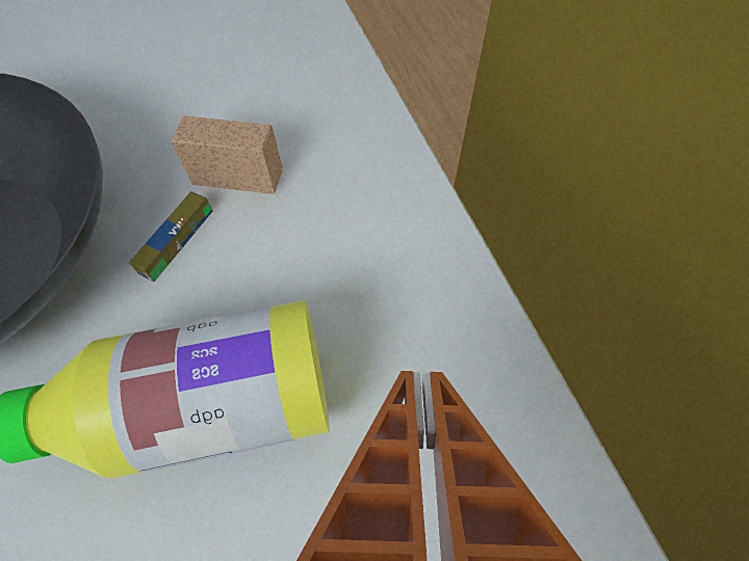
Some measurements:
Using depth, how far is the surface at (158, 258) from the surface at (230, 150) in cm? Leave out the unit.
7.1
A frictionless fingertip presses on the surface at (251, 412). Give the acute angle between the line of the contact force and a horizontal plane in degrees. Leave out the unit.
43
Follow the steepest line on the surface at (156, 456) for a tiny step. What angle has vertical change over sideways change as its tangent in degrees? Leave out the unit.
71
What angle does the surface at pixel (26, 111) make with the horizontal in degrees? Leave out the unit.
54
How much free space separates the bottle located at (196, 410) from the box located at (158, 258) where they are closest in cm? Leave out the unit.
4.9
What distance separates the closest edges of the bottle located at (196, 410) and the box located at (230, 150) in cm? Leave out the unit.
9.5
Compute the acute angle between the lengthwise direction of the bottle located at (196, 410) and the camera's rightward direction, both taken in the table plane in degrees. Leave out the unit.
12
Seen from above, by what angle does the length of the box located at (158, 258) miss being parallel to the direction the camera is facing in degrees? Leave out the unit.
28
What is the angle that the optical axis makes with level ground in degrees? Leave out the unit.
61
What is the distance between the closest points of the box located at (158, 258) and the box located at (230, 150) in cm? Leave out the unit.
1.4
